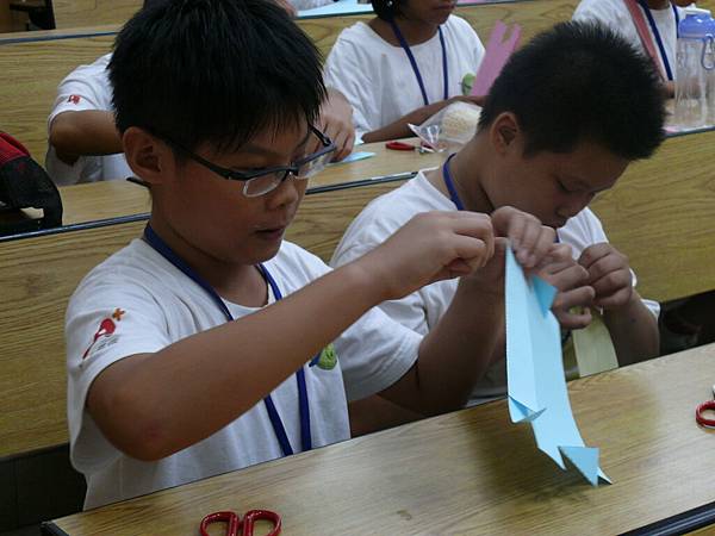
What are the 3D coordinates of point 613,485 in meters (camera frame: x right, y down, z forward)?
(0.21, 0.18, 0.86)

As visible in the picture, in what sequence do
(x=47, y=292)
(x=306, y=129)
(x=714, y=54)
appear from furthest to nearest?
(x=714, y=54)
(x=47, y=292)
(x=306, y=129)

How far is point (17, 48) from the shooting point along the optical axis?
273cm

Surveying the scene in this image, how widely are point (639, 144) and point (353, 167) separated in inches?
33.2

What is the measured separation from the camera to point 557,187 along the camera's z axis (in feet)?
4.69

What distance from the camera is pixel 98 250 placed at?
1.78 m

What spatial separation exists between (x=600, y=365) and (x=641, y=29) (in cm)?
222

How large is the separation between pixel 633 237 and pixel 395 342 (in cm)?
116

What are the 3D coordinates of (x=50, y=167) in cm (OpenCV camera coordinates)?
(-75, -24, 249)

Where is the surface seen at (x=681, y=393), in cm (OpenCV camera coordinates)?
(33, 13, 104)

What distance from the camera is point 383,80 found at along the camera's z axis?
2.96 meters

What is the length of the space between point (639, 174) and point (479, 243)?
1381 millimetres

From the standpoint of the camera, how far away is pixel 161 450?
0.87 m

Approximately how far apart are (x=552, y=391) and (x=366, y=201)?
1.11 metres

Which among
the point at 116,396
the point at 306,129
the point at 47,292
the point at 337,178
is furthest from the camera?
the point at 337,178

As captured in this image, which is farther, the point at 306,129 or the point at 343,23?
the point at 343,23

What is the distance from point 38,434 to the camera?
180 cm

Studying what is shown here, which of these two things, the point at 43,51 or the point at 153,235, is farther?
the point at 43,51

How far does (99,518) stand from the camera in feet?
2.64

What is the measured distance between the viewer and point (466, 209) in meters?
1.54

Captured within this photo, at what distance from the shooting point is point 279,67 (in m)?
1.00

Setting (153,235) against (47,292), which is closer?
(153,235)

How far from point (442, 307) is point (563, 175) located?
0.84ft
